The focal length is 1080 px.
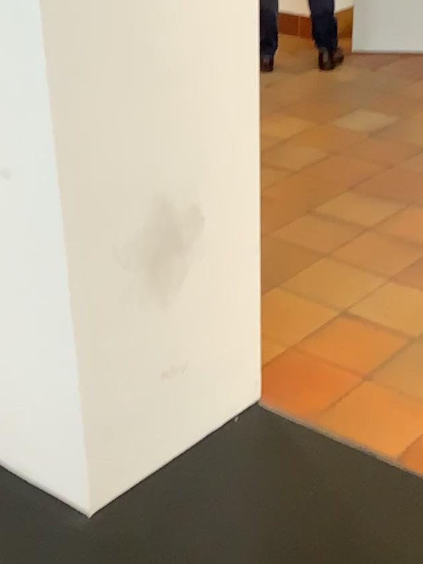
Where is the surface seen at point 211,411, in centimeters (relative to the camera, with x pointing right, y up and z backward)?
(0, -31, -258)

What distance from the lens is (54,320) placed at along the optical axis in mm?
2167

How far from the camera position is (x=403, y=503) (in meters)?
2.33

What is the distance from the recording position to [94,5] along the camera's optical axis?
6.31 feet

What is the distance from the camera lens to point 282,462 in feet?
8.12

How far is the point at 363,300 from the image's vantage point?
3112 millimetres

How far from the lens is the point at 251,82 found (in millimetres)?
2351

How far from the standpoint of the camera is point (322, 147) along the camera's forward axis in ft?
13.7

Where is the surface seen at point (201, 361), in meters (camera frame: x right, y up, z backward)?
(-0.02, -0.18, -2.50)

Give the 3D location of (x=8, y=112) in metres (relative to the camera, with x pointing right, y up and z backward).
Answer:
(-0.37, 0.31, -1.99)

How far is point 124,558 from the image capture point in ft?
7.23

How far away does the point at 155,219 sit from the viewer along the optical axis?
2220mm
